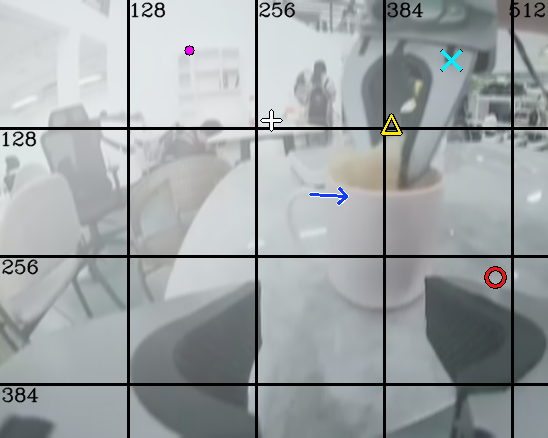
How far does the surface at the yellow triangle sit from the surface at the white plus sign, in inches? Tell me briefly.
About 130.7 inches.
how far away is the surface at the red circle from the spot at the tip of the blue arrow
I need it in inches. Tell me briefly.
About 6.2 inches, straight-line.
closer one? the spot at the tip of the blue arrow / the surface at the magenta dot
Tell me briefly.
The spot at the tip of the blue arrow.
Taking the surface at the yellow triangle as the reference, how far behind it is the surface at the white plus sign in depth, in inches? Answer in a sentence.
That's about 118.0 inches.
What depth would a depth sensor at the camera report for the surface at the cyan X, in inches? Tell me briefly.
Around 3.0 inches.
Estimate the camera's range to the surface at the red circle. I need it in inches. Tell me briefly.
Around 4.7 inches.
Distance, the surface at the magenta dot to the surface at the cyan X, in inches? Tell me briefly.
Around 147.0 inches.
